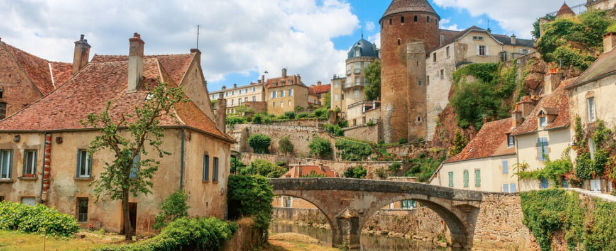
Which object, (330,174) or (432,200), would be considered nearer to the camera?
(432,200)

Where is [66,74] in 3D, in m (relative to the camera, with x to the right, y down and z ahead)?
(-12.10, -2.53, 27.38)

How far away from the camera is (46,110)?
22.1 m

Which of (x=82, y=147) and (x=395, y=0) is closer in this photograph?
(x=82, y=147)

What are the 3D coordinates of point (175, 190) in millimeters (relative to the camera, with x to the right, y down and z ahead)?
(-4695, 2309, 19406)

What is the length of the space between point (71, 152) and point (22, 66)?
7233 mm

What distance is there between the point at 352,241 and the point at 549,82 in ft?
49.8

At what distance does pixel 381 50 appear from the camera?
6494 centimetres

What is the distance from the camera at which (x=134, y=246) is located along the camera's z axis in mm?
15609

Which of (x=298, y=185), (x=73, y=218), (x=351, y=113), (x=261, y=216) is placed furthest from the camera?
(x=351, y=113)

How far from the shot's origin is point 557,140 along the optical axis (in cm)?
2738

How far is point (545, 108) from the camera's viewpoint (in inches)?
1125

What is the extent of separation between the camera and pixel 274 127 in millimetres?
69562

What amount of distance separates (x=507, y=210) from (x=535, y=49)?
2651cm

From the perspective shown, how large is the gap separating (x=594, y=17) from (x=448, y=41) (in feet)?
52.9

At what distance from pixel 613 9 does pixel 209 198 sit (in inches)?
1617

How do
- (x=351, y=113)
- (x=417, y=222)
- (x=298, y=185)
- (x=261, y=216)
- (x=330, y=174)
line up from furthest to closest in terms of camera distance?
1. (x=351, y=113)
2. (x=330, y=174)
3. (x=417, y=222)
4. (x=298, y=185)
5. (x=261, y=216)

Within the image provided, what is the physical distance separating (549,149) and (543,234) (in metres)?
4.93

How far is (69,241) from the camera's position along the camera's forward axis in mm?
16781

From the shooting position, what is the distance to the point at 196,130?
20422 millimetres

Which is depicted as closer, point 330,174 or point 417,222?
point 417,222

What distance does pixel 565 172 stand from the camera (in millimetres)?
26312

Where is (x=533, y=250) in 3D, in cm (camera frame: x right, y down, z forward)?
(1092, 603, 2642)
